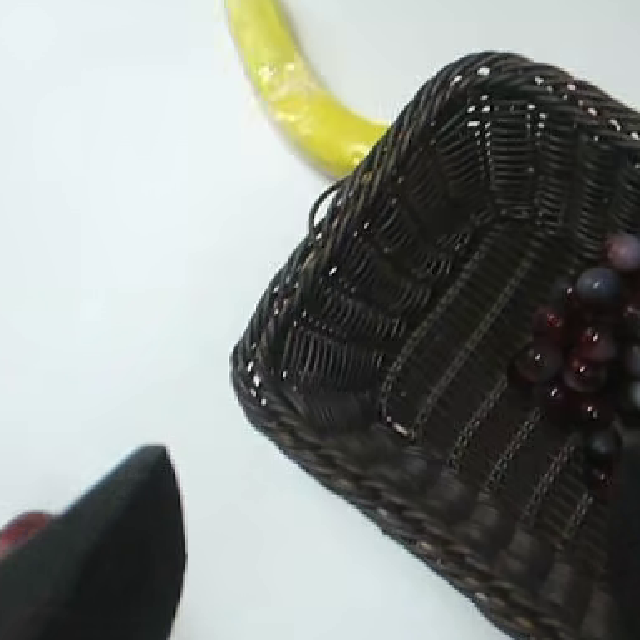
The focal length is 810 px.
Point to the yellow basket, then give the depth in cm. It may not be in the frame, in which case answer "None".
None
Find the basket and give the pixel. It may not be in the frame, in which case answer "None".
(369, 419)
